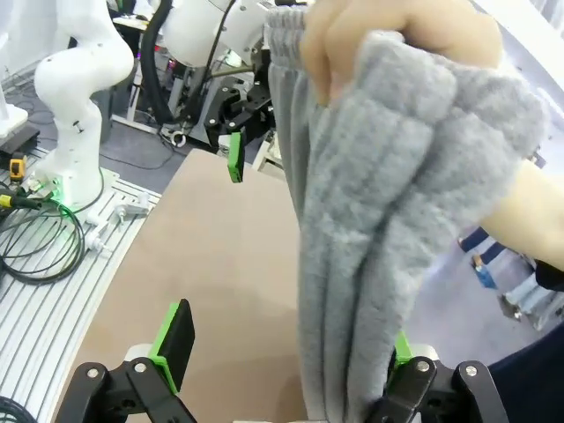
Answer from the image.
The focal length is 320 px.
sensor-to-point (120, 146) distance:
2.1 m
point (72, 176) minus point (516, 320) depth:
-2.0 m
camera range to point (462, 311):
2.3 m
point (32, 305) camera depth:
0.5 m
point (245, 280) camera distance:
0.6 m
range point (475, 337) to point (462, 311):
0.3 m
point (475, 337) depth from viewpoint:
2.2 m
